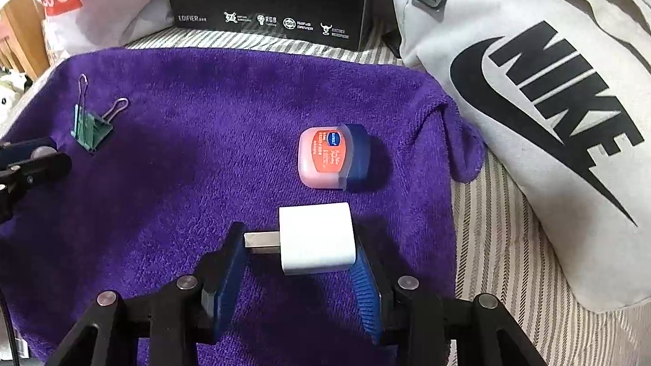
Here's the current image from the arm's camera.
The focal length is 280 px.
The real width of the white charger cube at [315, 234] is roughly 1.1 in.
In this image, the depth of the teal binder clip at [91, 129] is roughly 6.1 in.
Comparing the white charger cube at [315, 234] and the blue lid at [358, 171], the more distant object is the blue lid.
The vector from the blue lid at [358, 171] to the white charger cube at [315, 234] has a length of 1.6 in.
